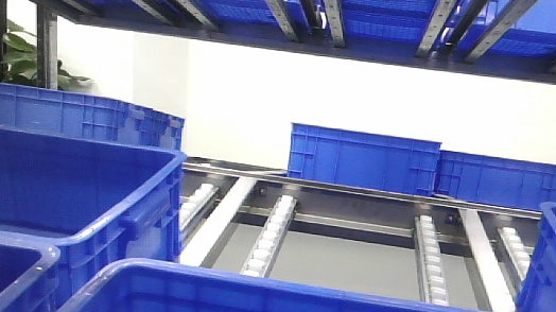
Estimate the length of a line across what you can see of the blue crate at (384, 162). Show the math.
Physical size: about 38.7 cm
Opposite edges: (291, 150), (435, 169)
Size in pixels = sqrt((435 - 291)^2 + (169 - 150)^2) = 145 px
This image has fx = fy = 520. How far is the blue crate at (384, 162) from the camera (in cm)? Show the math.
Distance from the camera = focal length * physical size / size in pixels = 520 * 38.7 / 145 = 138.8 cm
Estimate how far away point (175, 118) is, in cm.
186.8
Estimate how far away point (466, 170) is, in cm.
164.3
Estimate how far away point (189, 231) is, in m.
0.933
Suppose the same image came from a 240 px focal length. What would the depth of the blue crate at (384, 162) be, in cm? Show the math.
Distance from the camera = focal length * physical size / size in pixels = 240 * 38.7 / 145 = 64.1 cm
